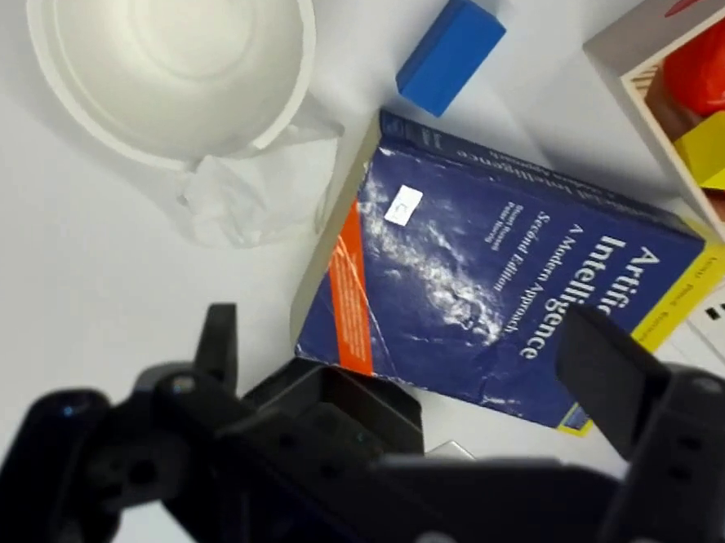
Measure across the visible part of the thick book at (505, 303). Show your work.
True span ≈ 17.1 cm
Edge pixels: (471, 401), (553, 172)
Span in the image = sqrt((553 - 471)^2 + (401 - 172)^2) = 243 px
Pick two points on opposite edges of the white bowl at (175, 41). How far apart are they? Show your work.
True span ≈ 14.8 cm
Edge pixels: (41, 66), (312, 66)
Span in the image = 312 - 41 = 271 px
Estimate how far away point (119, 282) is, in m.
0.467
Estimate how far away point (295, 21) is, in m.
0.320
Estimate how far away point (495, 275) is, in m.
0.390
